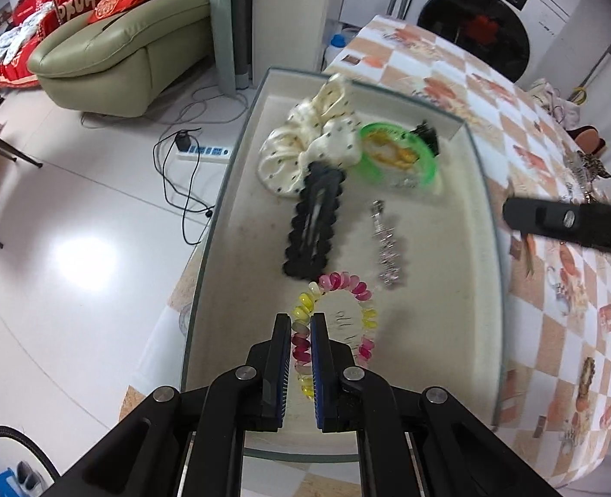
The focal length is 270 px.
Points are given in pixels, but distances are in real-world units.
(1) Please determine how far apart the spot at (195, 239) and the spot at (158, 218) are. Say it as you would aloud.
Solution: sixteen centimetres
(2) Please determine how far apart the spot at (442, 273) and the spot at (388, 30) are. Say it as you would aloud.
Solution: forty-five centimetres
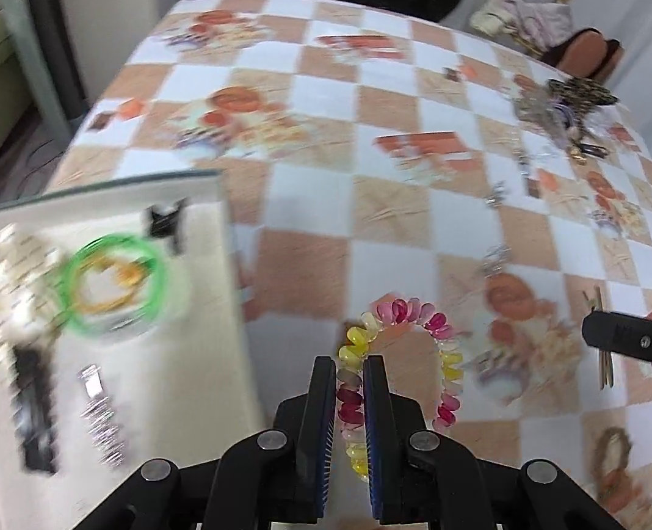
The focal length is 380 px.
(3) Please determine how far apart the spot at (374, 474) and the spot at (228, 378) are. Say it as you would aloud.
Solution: sixteen centimetres
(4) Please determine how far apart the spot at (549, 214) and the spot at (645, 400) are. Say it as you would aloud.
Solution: twenty-one centimetres
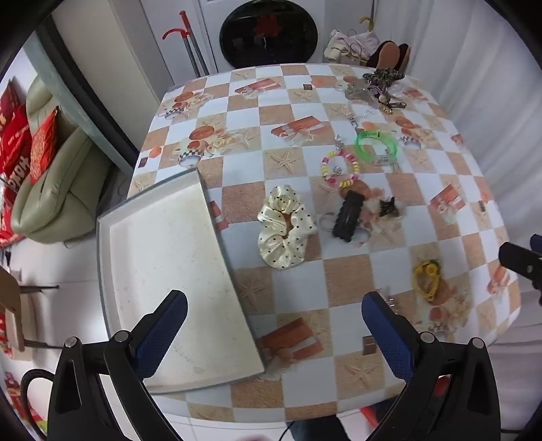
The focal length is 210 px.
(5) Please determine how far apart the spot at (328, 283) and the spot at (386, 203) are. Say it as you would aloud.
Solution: fourteen centimetres
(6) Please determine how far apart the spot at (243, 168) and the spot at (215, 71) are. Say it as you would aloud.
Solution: ninety-six centimetres
